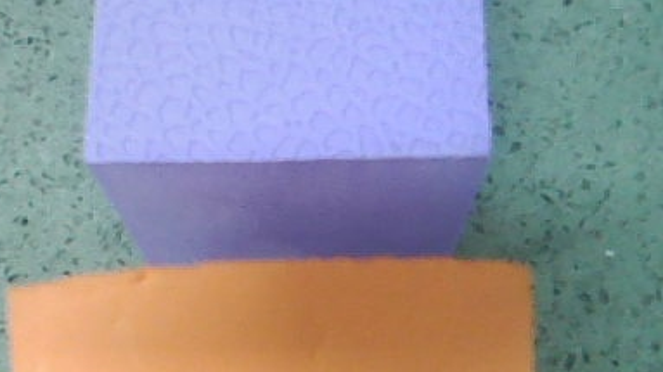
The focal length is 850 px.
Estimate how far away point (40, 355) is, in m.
0.094
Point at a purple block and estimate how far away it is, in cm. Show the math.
Location: (289, 80)
Endpoints: (90, 89), (487, 89)
Size in pixels = 487 - 90 = 397 px
Physical size: about 5.8 cm
Distance from the camera = focal length * physical size / size in pixels = 850 * 5.8 / 397 = 12.4 cm
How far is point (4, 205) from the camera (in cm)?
19.0
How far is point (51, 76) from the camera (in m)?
0.199
